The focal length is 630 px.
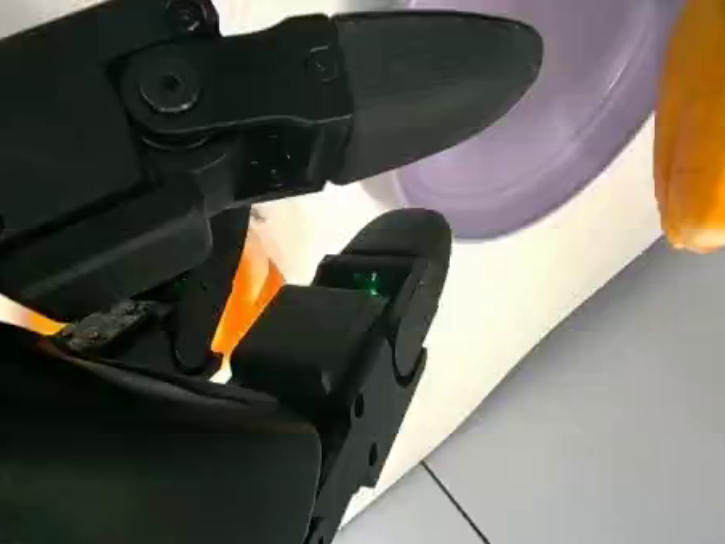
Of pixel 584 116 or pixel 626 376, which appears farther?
pixel 626 376

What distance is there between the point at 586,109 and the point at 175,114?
1.028 feet

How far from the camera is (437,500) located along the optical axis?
1.762 feet

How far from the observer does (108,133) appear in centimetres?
6.8

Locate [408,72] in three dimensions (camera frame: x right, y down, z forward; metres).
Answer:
(0.006, -0.027, 0.086)

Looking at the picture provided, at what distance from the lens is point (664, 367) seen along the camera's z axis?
0.537m

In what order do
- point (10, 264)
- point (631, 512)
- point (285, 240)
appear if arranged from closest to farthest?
point (10, 264) < point (285, 240) < point (631, 512)

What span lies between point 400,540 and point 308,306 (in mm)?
478

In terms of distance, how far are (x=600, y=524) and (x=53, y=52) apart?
52.3 centimetres

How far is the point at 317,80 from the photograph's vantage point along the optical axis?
79mm

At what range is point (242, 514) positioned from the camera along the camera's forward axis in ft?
0.212

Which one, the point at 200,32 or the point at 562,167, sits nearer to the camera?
the point at 200,32

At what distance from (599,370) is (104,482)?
0.552 m

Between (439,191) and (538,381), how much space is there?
31.5cm

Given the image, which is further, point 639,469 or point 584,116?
point 639,469

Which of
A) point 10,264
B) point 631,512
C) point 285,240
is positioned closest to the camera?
point 10,264

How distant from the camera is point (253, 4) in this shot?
19.5cm

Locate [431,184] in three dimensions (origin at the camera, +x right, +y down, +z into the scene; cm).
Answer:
(3.2, -4.1, 29.6)

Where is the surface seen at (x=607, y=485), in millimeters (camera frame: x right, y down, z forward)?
(193, 170, 502)

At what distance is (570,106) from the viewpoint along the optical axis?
1.096ft

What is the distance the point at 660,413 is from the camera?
518 millimetres

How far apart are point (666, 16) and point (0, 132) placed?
1.103ft

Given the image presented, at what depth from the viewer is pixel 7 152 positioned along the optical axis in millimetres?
65
